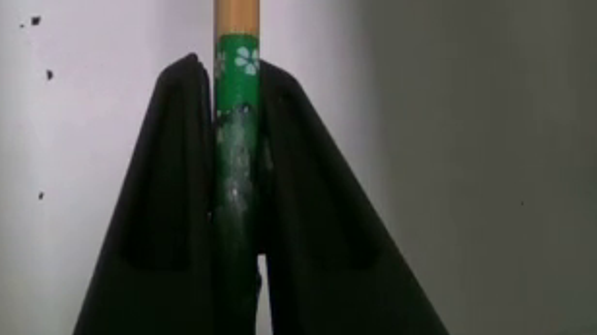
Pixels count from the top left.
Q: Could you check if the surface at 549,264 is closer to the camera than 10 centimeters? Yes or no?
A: no
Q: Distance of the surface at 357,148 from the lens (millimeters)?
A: approximately 273 millimeters
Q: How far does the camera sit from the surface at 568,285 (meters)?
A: approximately 0.305 meters
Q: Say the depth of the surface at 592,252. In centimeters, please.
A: approximately 31.1 centimeters
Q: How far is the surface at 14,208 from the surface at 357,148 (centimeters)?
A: approximately 13.9 centimeters
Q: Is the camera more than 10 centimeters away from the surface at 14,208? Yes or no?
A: yes
